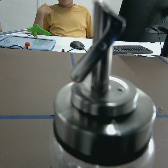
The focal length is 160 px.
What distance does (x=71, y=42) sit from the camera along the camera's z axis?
1089 mm

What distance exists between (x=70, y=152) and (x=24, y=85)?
307 mm

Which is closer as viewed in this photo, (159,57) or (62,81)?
(62,81)

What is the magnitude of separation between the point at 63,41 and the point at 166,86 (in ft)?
2.746

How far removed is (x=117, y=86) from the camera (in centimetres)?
15.8

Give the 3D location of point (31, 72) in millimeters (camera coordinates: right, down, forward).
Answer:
(-155, -32, 472)

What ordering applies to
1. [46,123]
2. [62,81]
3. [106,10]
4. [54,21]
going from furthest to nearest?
[54,21] > [62,81] > [46,123] > [106,10]

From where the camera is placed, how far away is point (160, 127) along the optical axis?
1.092 feet

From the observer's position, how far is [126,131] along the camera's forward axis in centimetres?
12.9

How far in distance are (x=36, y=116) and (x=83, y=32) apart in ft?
4.248

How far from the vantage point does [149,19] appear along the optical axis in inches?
30.90

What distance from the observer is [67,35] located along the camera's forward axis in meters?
1.390

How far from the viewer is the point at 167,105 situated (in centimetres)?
40.9

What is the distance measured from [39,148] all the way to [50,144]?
18mm

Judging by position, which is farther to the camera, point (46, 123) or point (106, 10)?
point (46, 123)

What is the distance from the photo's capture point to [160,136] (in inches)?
12.15

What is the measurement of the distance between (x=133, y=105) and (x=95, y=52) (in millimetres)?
58

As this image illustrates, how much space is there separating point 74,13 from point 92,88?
1452mm

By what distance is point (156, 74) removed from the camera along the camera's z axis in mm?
577

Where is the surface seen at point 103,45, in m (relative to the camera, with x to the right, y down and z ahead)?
(0.016, -0.030, 0.128)

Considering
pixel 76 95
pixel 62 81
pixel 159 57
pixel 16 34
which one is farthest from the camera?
pixel 16 34

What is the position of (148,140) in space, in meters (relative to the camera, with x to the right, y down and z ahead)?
(0.060, 0.053, 0.151)

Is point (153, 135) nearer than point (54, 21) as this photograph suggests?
Yes
